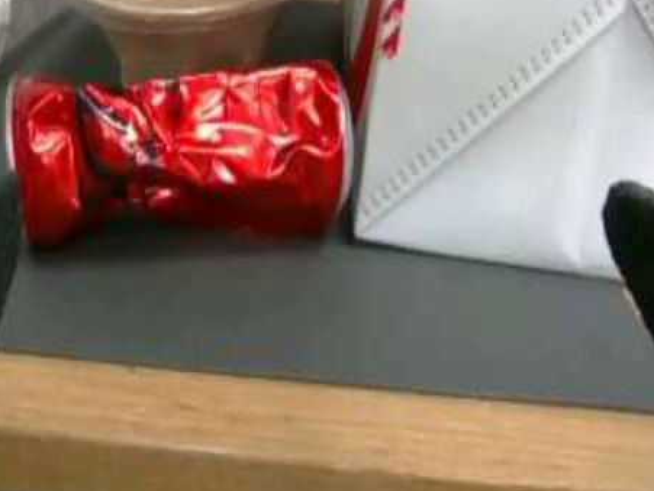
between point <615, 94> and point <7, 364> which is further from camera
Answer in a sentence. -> Of point <615, 94> and point <7, 364>, the one with the larger depth is point <615, 94>.
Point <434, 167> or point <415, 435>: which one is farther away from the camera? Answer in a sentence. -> Comparing point <415, 435> and point <434, 167>, the more distant object is point <434, 167>.
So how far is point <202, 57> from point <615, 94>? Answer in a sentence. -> The straight-line distance between point <202, 57> and point <615, 94> is 190 mm.
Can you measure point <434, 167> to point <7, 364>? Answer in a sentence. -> Measured in 3D, the distance from point <434, 167> to point <7, 364> is 178 mm.
